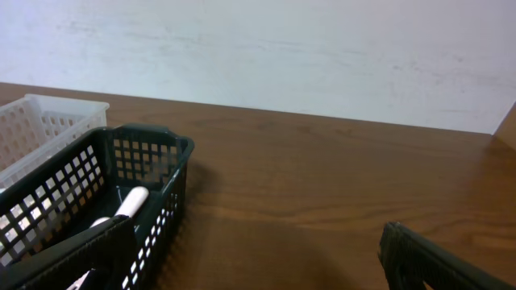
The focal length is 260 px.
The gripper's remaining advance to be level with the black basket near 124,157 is 22.0cm.
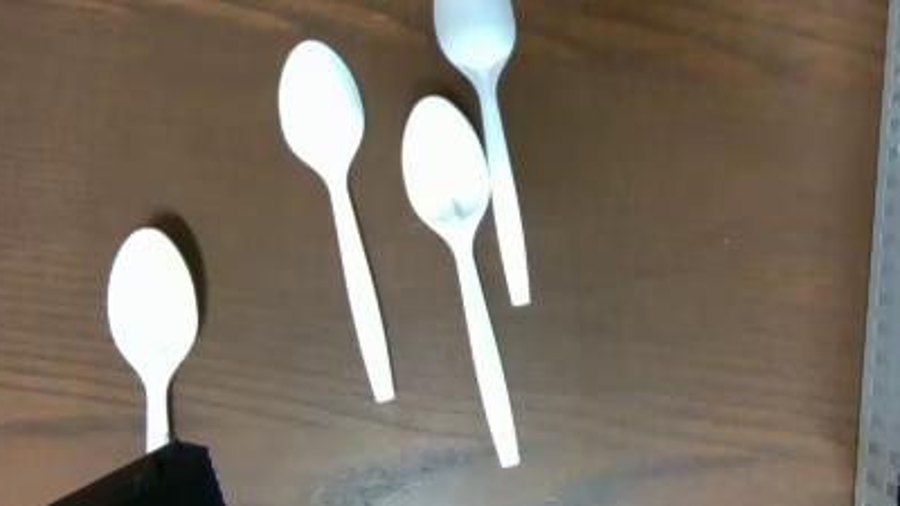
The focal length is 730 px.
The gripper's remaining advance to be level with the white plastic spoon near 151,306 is 20.2cm.
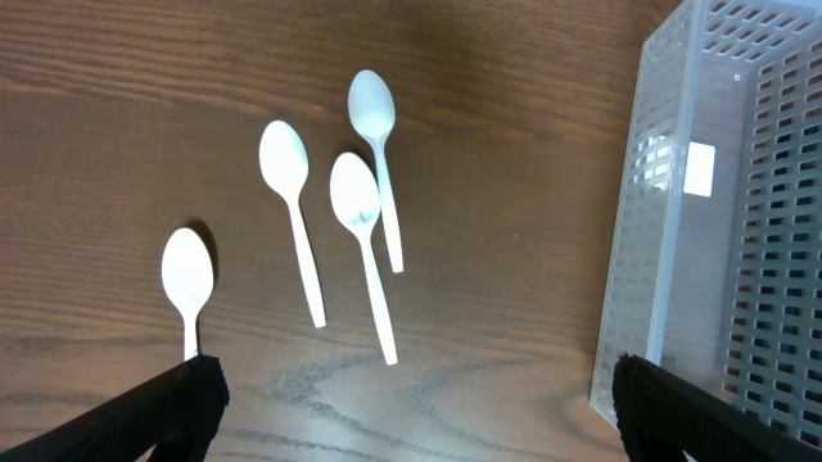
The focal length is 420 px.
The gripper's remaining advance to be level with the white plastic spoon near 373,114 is 27.3cm.
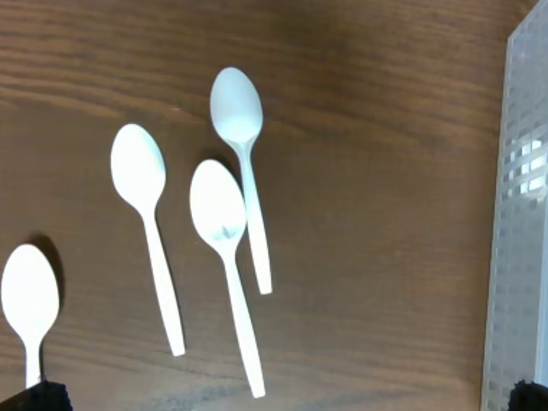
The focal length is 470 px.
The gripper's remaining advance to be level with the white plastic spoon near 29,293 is 20.3cm.
